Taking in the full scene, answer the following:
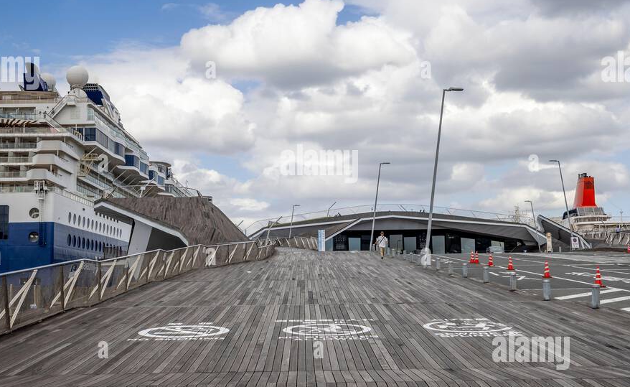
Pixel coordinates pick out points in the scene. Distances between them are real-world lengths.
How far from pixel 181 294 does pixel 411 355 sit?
1137cm

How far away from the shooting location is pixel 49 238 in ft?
140

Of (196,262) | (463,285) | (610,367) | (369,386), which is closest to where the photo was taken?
(369,386)

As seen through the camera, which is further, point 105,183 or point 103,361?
point 105,183

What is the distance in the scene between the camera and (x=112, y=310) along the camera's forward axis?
16421mm

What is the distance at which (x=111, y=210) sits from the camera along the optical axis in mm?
43046

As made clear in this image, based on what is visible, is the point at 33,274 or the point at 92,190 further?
the point at 92,190

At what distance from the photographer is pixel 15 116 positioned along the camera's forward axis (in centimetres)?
5356

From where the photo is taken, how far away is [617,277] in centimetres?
2751

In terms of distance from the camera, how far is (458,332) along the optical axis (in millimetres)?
12671

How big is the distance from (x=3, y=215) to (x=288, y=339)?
123ft

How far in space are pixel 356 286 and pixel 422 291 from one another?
306 centimetres

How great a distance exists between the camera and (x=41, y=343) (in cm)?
1188

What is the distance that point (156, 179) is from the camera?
246ft

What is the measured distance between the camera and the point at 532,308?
16.5m

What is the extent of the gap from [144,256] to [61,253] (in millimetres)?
23977

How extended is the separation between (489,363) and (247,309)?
8.01 metres

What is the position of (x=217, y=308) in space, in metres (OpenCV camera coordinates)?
(-2.42, 2.86, 16.87)

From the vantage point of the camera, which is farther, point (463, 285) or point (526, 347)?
point (463, 285)

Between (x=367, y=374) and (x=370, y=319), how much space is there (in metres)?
5.89

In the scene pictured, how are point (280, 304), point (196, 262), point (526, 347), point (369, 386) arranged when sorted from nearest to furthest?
1. point (369, 386)
2. point (526, 347)
3. point (280, 304)
4. point (196, 262)

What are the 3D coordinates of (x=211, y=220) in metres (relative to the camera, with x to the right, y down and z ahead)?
(-7.44, 1.96, 48.66)

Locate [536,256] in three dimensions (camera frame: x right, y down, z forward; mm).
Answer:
(15472, 4418, 47252)
